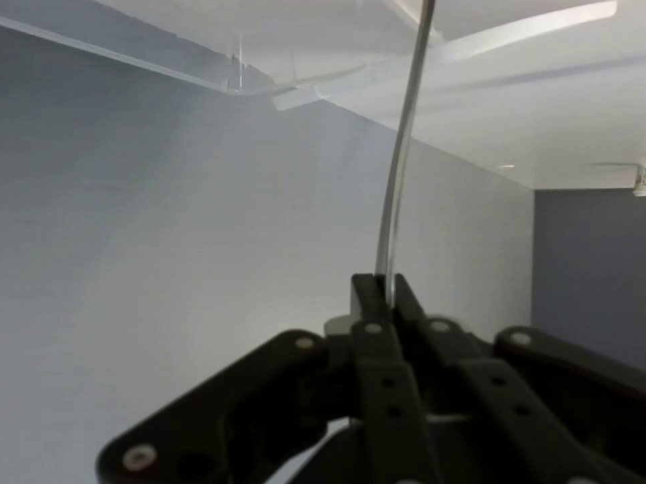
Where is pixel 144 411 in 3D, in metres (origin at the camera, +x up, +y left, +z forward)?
(-0.177, 0.187, 0.504)

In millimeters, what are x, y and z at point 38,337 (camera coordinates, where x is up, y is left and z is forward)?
(-85, 253, 424)

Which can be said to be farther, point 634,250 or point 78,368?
point 634,250

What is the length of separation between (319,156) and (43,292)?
50.3 cm

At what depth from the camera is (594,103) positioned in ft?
3.06

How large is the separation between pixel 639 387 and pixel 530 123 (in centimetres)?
108.9

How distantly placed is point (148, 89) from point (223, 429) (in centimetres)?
50.5

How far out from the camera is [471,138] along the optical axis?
1.26m

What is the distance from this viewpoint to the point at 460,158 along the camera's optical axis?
1.58 meters

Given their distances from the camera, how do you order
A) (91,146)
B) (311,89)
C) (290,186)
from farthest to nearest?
(290,186) → (91,146) → (311,89)

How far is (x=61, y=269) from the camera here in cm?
44.1

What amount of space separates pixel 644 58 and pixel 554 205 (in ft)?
6.93

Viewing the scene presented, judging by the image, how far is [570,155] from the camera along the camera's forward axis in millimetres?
1552

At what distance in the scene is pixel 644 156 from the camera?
1.60m

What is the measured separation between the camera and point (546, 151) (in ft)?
4.89

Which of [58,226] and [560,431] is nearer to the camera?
[560,431]

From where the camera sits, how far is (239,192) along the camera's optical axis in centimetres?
64.7

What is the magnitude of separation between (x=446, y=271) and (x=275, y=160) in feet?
2.89

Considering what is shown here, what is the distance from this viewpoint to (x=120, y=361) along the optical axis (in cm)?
48.9

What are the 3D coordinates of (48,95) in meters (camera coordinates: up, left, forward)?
(0.132, 0.246, 0.429)

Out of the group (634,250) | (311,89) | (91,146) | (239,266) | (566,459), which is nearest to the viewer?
(566,459)

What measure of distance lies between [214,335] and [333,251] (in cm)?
31.8

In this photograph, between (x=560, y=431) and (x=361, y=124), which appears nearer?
(x=560, y=431)
